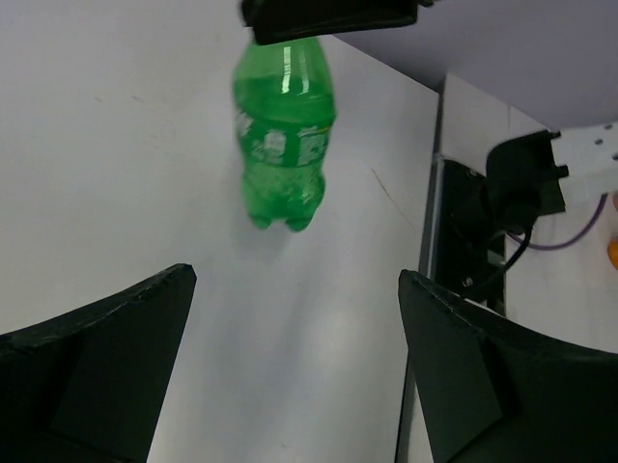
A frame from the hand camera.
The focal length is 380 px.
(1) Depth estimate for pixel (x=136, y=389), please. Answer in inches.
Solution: 4.1 inches
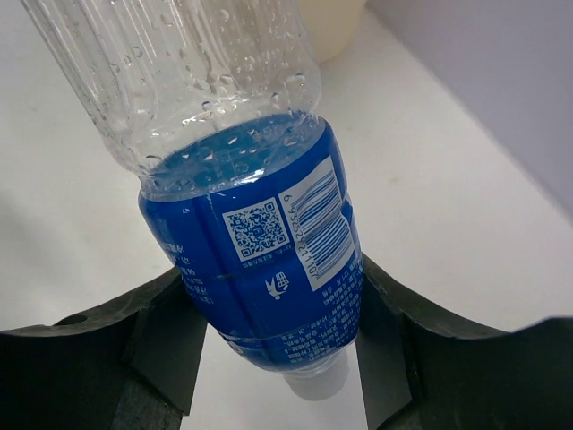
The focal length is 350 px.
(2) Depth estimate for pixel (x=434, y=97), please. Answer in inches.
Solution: 17.9 inches
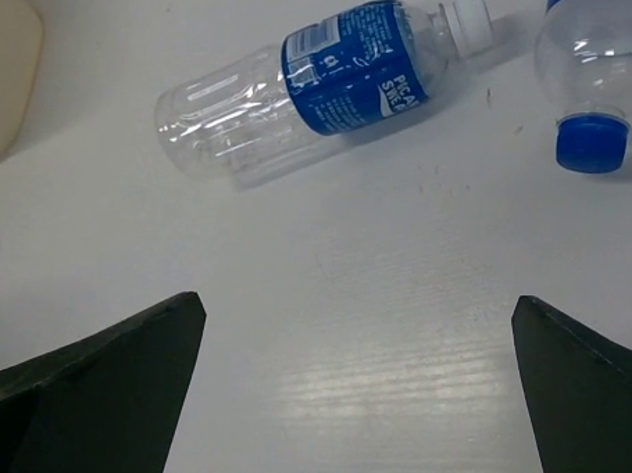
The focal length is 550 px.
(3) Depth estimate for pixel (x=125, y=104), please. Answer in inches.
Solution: 19.1 inches
